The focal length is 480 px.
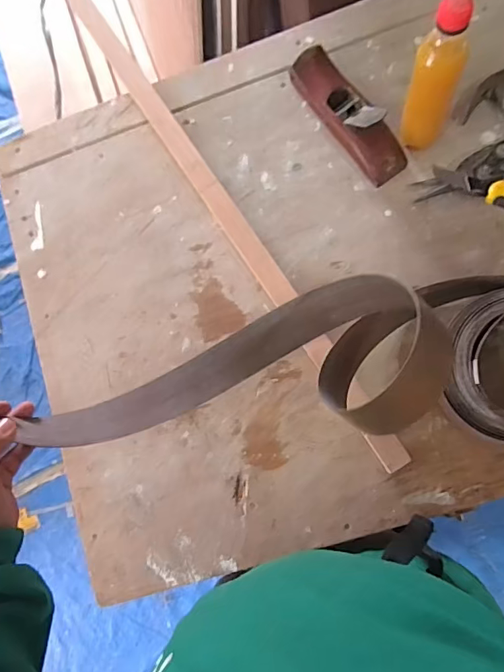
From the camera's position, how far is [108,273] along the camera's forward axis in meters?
0.665

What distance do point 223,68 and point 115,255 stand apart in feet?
0.957

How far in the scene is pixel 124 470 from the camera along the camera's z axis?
596 millimetres

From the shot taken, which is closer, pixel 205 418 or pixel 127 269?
pixel 205 418

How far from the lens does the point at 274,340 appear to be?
0.567 meters

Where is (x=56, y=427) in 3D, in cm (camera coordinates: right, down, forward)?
(-19.7, 9.5, 47.6)

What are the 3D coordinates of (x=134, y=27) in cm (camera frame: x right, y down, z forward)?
(-36.3, -93.9, 162.6)

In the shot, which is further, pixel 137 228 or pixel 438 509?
pixel 137 228

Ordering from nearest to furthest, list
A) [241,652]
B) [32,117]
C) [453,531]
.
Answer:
[241,652], [453,531], [32,117]

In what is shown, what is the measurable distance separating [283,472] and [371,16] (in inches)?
23.88

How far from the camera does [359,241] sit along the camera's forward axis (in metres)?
0.617

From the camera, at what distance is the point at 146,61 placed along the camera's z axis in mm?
1600

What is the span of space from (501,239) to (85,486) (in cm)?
60.1

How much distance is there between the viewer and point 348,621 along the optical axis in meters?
0.252

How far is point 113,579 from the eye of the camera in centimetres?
57.2

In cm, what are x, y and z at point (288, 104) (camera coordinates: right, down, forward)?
(4.9, -29.9, 67.4)

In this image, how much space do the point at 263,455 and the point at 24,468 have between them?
111.1 centimetres

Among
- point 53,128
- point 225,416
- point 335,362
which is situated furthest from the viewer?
point 53,128

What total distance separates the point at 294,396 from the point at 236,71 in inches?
17.72

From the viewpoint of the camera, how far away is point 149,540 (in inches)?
22.51

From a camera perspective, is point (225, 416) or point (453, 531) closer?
point (225, 416)

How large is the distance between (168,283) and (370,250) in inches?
10.40

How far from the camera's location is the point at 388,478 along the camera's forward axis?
0.540 metres
